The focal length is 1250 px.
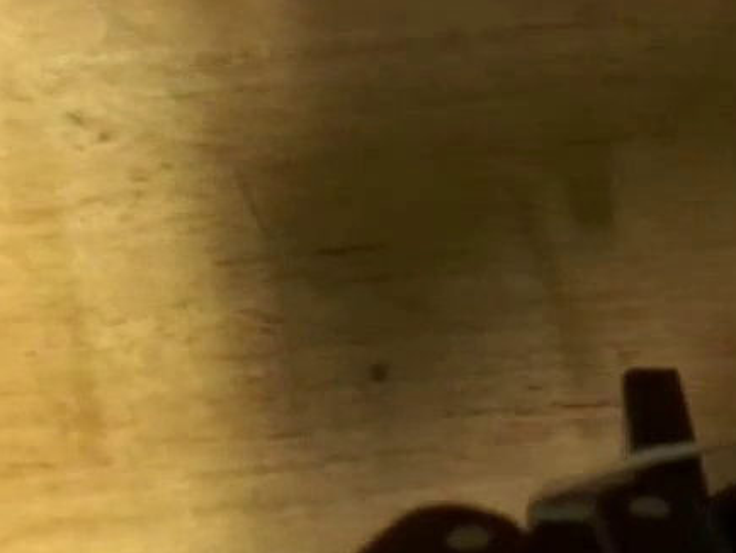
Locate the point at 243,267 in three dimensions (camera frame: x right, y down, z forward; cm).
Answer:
(-2.2, -0.2, 23.5)

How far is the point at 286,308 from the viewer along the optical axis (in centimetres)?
23.6

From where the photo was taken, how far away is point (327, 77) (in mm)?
228

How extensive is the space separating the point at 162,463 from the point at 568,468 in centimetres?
7.7

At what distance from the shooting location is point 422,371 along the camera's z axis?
236 mm

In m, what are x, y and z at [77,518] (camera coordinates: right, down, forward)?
(-0.054, 0.046, 0.247)

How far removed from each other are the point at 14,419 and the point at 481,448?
0.087 meters

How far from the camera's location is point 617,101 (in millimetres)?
223

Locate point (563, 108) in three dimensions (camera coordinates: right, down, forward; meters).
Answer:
(0.036, -0.031, 0.224)

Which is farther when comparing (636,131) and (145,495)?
(145,495)

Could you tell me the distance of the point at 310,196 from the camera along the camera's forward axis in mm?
232

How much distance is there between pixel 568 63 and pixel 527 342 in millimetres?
52

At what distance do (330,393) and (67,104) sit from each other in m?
0.070

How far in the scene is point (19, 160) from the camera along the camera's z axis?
235 mm

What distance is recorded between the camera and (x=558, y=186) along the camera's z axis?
227 millimetres

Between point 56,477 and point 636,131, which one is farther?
point 56,477

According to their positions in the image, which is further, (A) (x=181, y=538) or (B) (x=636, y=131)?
(A) (x=181, y=538)

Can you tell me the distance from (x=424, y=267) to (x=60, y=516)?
8.4 centimetres

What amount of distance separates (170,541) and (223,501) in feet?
0.043

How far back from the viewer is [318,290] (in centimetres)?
23.5

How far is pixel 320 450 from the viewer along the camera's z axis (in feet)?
0.790
